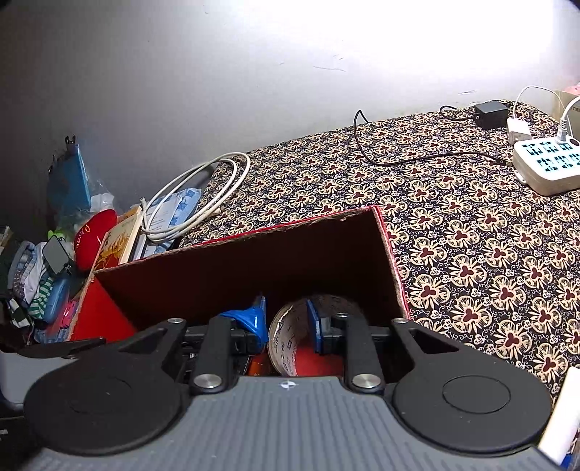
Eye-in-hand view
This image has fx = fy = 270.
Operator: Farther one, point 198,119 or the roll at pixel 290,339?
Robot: point 198,119
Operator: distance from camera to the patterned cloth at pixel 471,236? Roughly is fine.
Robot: 10 in
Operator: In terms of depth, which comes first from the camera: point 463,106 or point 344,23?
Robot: point 344,23
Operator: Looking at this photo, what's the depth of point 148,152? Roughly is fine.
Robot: 23 in
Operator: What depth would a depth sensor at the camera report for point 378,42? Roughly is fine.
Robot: 15 in
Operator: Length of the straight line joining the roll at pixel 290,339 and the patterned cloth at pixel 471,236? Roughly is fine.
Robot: 9 in
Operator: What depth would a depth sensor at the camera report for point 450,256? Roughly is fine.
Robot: 10 in
